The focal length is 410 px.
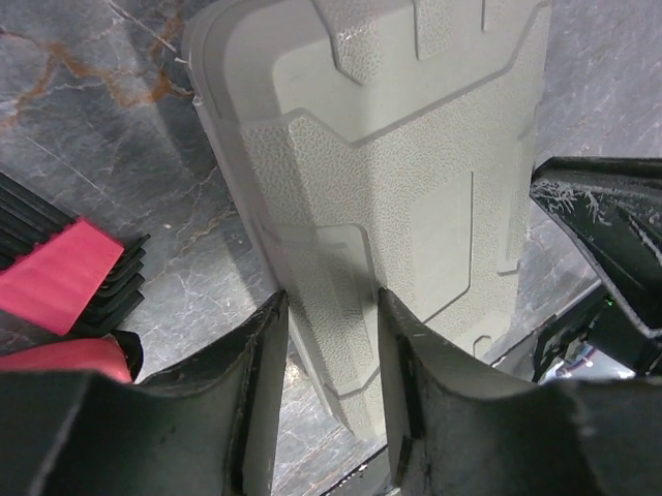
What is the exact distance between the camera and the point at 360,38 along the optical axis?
95 millimetres

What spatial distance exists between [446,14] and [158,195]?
10.3 centimetres

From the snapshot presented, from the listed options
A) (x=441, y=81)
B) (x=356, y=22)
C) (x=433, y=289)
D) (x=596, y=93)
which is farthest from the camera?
(x=596, y=93)

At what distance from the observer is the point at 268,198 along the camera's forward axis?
4.34 inches

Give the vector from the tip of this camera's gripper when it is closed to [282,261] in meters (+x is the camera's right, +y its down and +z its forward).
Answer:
(-0.015, -0.016, -0.022)

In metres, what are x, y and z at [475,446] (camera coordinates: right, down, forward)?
(0.018, 0.026, 0.053)

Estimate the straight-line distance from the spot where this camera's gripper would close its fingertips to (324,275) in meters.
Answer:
0.023

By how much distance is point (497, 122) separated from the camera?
0.451 ft

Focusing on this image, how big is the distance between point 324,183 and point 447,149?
1.79 inches

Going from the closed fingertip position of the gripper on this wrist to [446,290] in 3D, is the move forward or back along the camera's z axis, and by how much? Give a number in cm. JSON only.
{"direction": "forward", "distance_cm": 1.9}

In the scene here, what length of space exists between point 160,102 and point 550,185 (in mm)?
153

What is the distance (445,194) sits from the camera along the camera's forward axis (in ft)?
0.457

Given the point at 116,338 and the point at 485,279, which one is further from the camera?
the point at 485,279

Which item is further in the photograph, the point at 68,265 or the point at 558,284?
the point at 558,284

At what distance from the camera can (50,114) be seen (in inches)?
4.30

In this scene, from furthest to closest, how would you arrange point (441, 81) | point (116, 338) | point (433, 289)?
point (433, 289), point (116, 338), point (441, 81)

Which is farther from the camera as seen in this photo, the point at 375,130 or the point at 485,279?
the point at 485,279

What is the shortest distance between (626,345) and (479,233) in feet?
1.194

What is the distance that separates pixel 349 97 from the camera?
0.331 feet

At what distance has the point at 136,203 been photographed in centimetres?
13.2

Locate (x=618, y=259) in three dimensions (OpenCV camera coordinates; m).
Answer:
(0.120, 0.005, 0.171)

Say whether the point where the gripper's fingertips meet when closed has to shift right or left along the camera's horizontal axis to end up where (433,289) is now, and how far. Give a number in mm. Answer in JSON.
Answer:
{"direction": "right", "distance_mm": 41}

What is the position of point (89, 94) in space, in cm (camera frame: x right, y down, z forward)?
(-6.9, -4.3, 11.2)

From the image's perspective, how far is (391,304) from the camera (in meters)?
0.128

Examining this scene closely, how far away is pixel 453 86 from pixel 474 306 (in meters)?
0.106

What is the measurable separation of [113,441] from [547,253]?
355 mm

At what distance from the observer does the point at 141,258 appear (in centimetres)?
14.2
